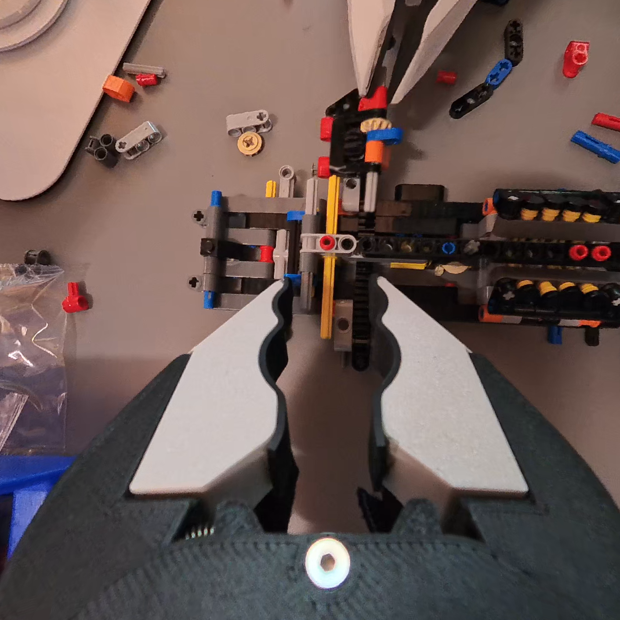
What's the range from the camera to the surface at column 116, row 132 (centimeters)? About 20.4 cm from the camera.
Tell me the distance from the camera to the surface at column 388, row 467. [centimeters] About 6.9 cm.
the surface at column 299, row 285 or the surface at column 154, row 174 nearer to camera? I'd say the surface at column 299, row 285.
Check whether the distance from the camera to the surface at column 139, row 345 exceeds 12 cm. yes
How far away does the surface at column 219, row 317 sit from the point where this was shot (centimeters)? It's about 18.2 cm away.
